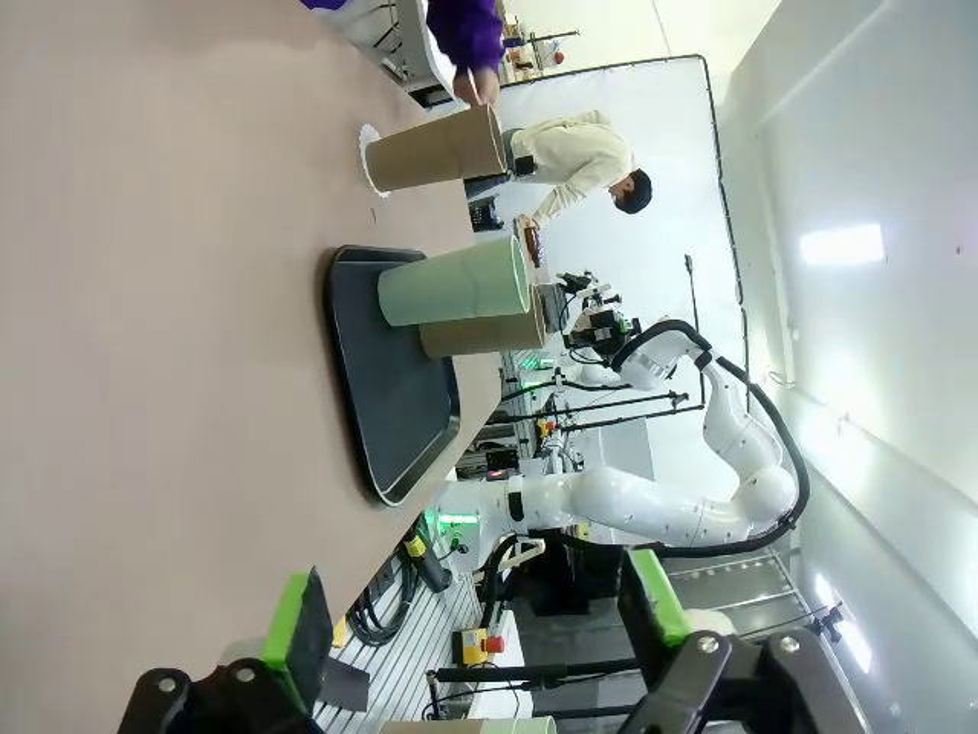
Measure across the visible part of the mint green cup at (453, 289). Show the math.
Real span ≈ 7.0 cm
Edges: (449, 254), (457, 319)
Span in the image = √((457 - 449)² + (319 - 254)²) = 65 px
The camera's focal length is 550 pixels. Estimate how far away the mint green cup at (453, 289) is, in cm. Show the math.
Depth = focal length × real span / span in the image = 550 × 7.0 / 65 = 59.2 cm
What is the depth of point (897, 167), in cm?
225.0
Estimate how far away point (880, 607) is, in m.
2.686
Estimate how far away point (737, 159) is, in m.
3.813
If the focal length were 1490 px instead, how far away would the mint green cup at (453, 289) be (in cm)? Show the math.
Depth = focal length × real span / span in the image = 1490 × 7.0 / 65 = 160.5 cm
